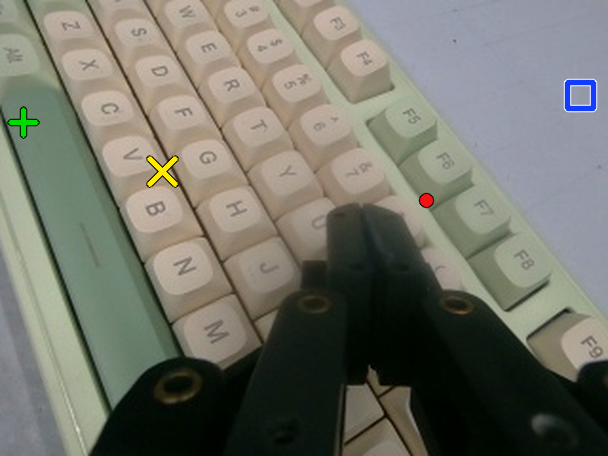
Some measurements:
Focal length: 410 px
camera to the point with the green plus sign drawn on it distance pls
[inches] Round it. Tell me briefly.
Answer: Around 5in.
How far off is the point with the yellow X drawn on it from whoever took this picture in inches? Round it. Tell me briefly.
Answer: Maybe 5in.
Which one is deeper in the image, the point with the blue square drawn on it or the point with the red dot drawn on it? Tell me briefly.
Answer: The point with the blue square drawn on it is further away.
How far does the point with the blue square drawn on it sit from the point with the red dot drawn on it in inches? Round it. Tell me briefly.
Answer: My estimate is 6in.
